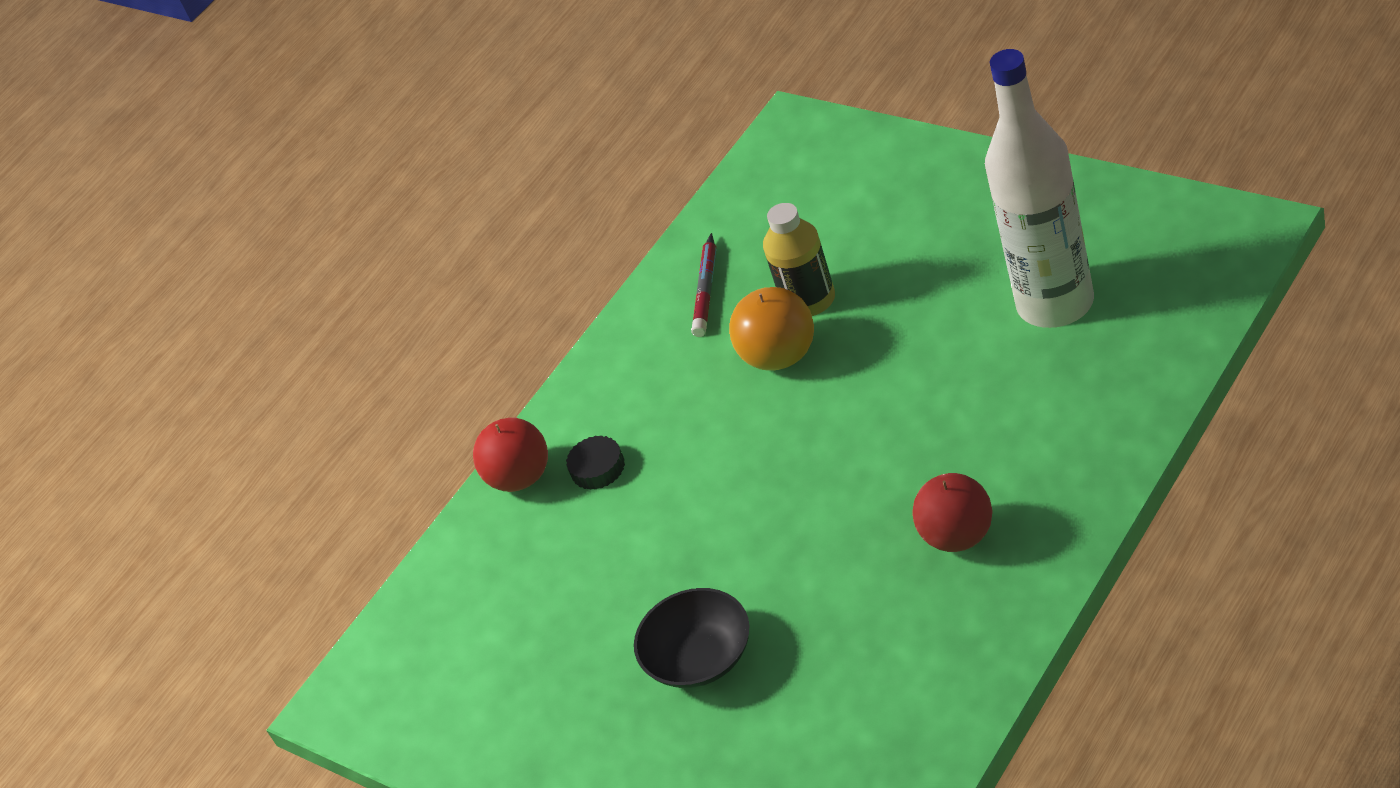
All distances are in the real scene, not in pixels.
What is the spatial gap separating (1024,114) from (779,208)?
0.972ft

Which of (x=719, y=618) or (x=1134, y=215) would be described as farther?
(x=1134, y=215)

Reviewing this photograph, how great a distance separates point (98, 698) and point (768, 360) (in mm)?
1497

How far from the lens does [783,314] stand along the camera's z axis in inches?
85.42

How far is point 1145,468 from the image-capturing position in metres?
2.02

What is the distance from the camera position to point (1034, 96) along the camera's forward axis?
3623mm

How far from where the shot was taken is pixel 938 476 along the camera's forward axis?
6.551ft

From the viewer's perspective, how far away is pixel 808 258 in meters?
2.21

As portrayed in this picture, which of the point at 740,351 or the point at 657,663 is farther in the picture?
the point at 740,351

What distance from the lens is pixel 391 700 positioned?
206.0 cm

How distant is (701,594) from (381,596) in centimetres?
33.3

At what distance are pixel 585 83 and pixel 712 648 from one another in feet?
6.90

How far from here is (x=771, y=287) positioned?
2.20 meters

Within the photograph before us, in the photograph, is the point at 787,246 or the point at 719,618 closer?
the point at 719,618

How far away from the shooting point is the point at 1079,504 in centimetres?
201.1

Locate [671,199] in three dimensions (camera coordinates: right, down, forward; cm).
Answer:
(-4.6, -31.7, 367.9)

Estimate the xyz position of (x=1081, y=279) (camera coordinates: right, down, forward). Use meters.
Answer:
(0.361, -0.108, 2.137)

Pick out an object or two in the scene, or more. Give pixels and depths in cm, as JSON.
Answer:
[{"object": "bowl", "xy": [692, 637], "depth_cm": 201.5}]
